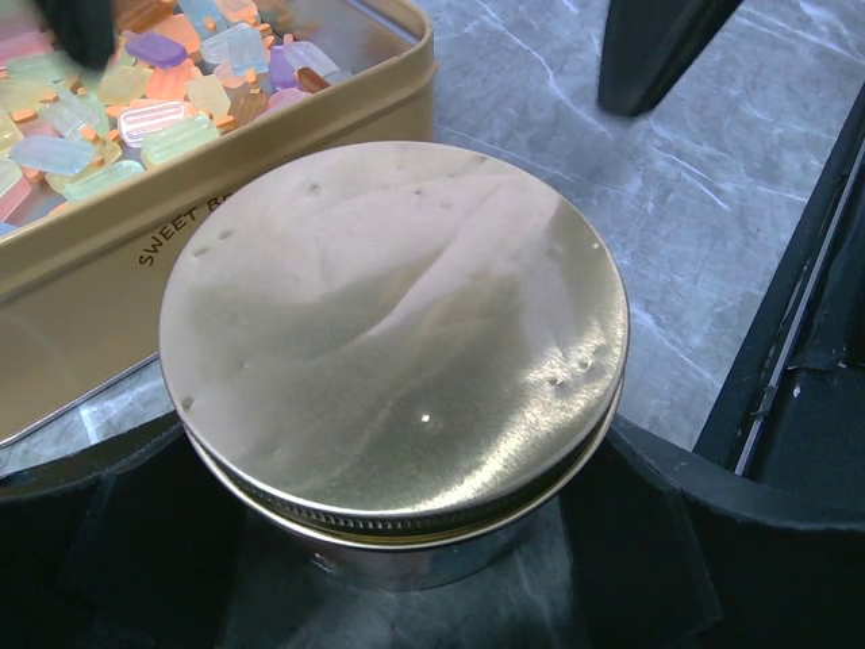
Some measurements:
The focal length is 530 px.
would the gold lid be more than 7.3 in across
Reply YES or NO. NO
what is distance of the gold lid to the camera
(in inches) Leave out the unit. 3.4
